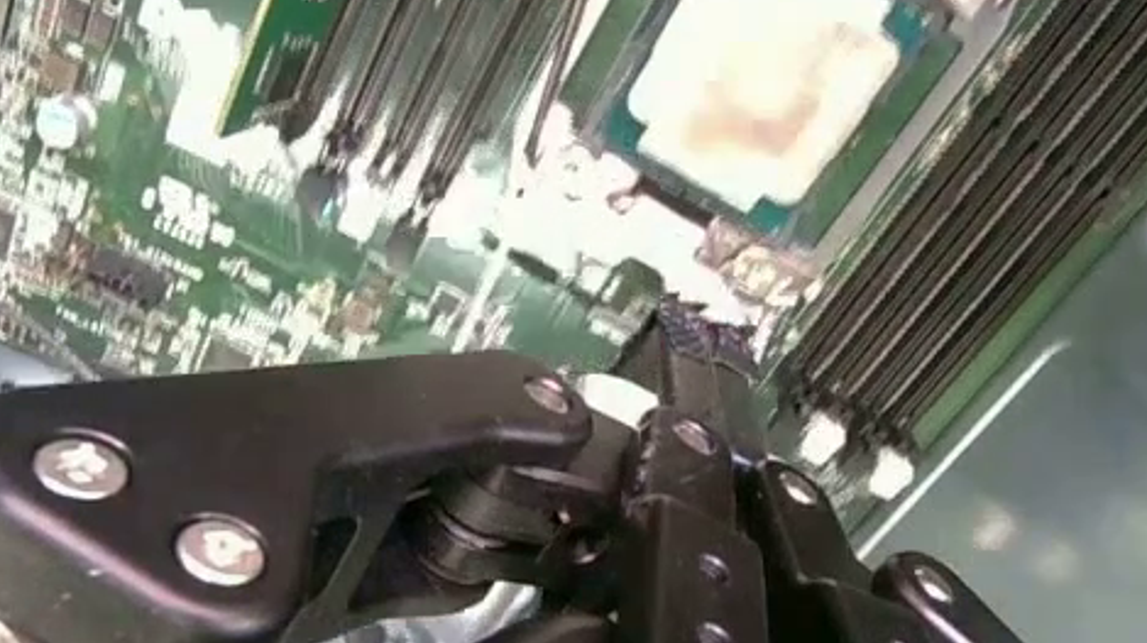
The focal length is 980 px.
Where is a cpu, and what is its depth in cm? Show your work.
Location: (781, 55)
Opposite edges: (675, 11), (849, 133)
Size in pixels = √((849 - 675)² + (133 - 11)²) = 213 px
True size ≈ 4.3 cm
Distance = focal length · true size / size in pixels = 980 · 4.3 / 213 = 19.8 cm
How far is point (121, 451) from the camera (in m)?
0.073
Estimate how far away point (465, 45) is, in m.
0.192
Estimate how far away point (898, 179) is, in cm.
20.8
